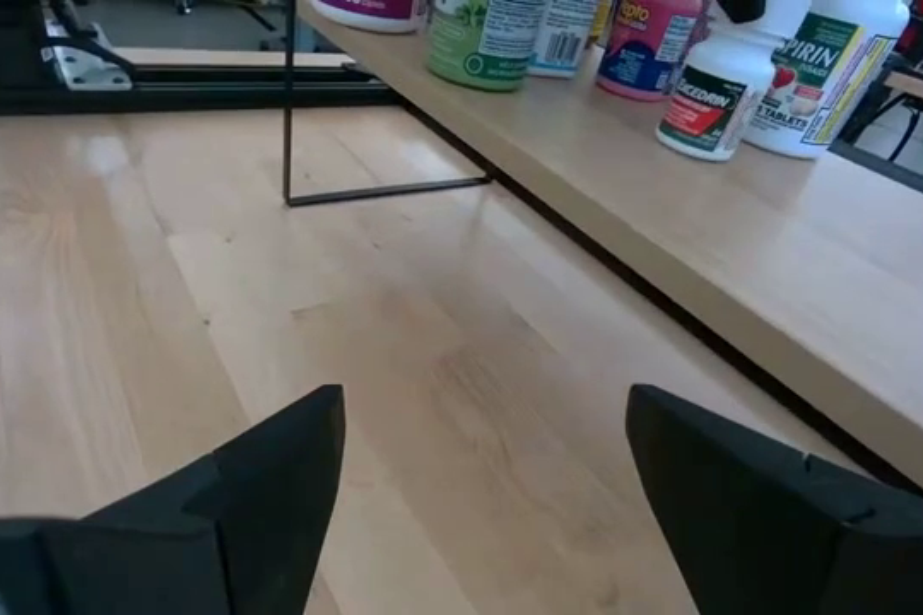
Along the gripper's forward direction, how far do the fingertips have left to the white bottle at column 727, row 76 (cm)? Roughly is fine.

15

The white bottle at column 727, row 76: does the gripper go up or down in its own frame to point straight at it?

up

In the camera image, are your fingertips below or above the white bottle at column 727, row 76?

below

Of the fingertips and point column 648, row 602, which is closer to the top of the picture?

the fingertips

